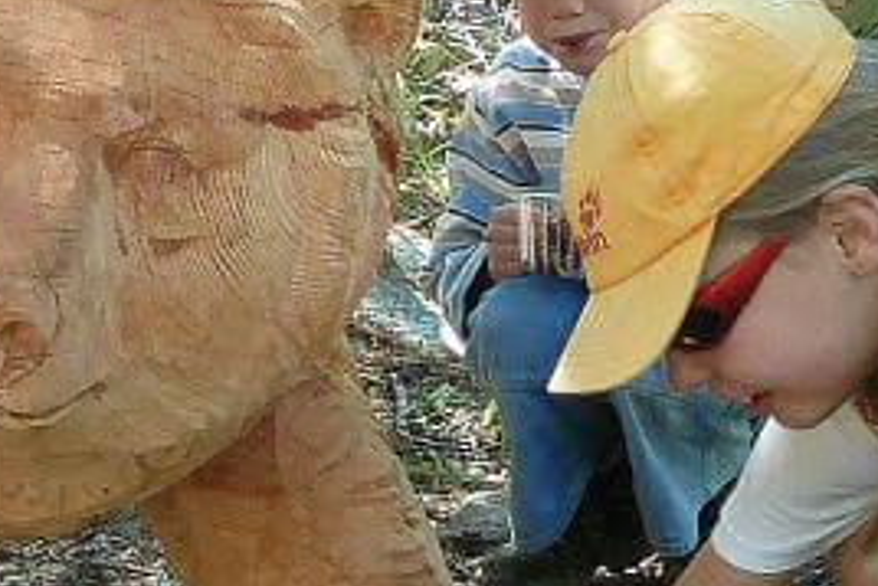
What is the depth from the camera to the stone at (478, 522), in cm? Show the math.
Edges: (438, 525), (511, 525)
Real span across the line of sight ≈ 14.9 cm
Apparent span = 511 − 438 = 73 px
Focal length ≈ 2370 px
Depth = focal length × real span ÷ apparent span = 2370 × 14.9 ÷ 73 = 483.7 cm
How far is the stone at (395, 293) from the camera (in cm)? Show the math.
Edges: (403, 228), (403, 357)
Real span across the line of sight ≈ 32.2 cm
Apparent span = 357 − 228 = 129 px
Depth = focal length × real span ÷ apparent span = 2370 × 32.2 ÷ 129 = 591.6 cm
